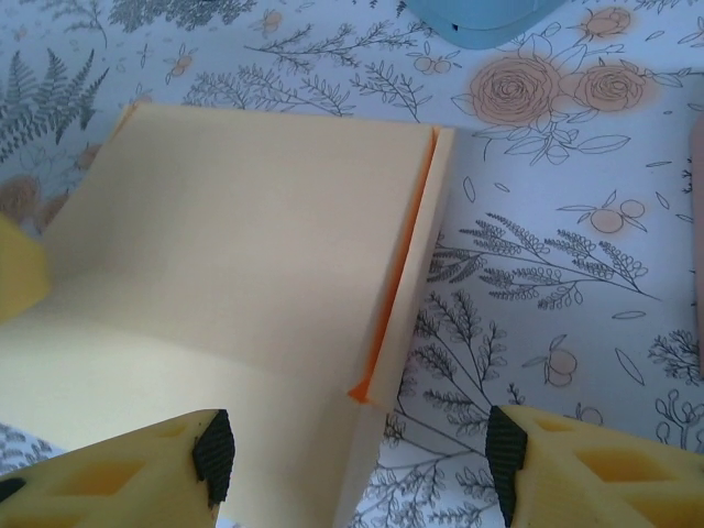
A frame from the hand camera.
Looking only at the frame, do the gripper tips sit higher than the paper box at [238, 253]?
No.

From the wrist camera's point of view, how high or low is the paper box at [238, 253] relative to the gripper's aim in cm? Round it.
up: 1

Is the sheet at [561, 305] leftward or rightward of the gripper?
right

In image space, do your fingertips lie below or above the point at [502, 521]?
Above.

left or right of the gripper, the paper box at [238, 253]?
left

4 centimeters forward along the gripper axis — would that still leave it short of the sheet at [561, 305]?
Yes.

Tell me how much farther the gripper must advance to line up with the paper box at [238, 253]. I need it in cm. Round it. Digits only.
7

